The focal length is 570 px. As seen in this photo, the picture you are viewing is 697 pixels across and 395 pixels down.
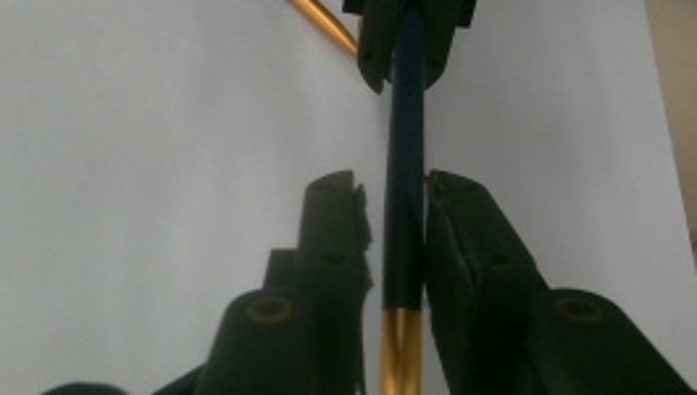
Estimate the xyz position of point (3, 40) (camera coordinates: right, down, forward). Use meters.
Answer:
(-0.120, -0.054, 0.193)

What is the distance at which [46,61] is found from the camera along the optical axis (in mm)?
194

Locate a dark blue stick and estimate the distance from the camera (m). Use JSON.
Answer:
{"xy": [406, 132], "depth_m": 0.110}

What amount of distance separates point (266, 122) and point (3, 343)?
10.9 cm

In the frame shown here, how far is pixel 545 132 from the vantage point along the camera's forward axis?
211 mm

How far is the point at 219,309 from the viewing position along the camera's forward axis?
0.185 meters

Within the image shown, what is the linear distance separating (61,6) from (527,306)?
0.194 metres

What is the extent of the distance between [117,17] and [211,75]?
0.040 meters

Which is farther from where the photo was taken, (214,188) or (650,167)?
(650,167)

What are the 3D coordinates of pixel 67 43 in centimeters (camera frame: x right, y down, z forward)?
(-9.9, -5.4, 19.6)

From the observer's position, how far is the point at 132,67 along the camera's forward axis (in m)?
0.197

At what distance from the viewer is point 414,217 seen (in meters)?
0.099

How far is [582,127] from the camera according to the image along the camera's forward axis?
0.213 meters

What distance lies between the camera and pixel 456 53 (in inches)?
8.40

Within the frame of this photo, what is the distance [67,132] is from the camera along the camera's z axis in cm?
19.0

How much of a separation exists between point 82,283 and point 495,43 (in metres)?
0.169

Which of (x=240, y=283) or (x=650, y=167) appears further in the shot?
(x=650, y=167)
